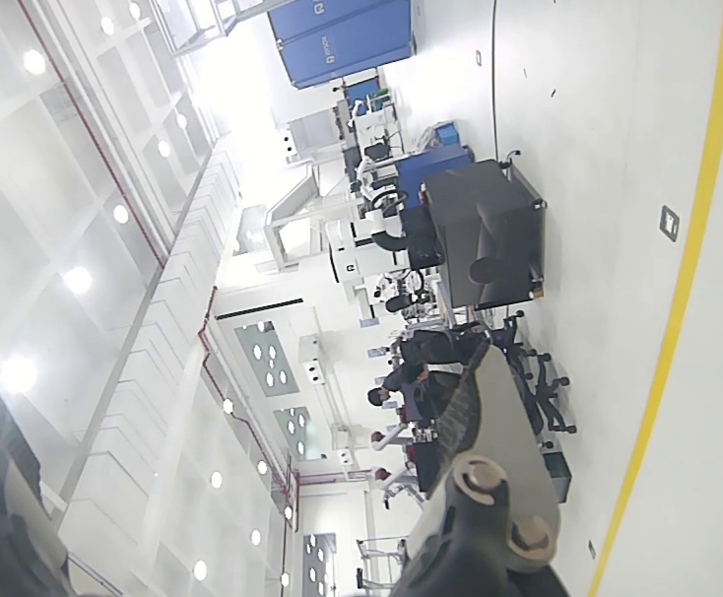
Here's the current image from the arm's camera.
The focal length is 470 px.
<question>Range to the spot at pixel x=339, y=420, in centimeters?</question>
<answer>798.9 centimeters</answer>
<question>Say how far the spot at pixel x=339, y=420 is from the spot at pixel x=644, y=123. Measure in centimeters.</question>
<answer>677.7 centimeters</answer>
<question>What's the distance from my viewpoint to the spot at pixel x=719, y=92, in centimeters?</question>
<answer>147.1 centimeters</answer>
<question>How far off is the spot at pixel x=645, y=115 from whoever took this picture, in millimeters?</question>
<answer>1868 millimeters</answer>
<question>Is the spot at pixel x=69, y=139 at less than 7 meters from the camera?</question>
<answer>yes</answer>
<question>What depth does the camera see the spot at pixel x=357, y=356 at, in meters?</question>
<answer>7.650 meters</answer>
